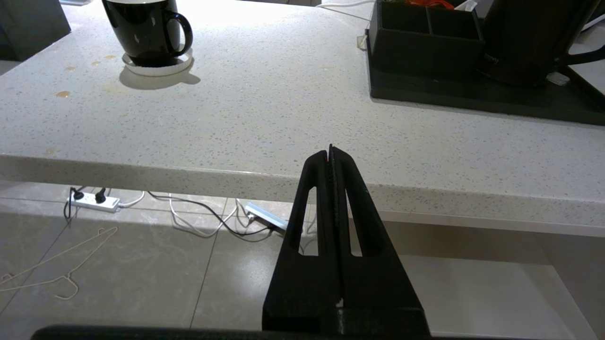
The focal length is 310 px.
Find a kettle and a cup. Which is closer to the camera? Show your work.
Kettle: at (525, 42), depth ≈ 45.2 cm
Cup: at (142, 30), depth ≈ 39.3 cm
Depths: 39.3 < 45.2
Answer: cup
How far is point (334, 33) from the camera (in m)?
0.542
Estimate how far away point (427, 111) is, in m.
0.396
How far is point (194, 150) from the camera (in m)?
0.301
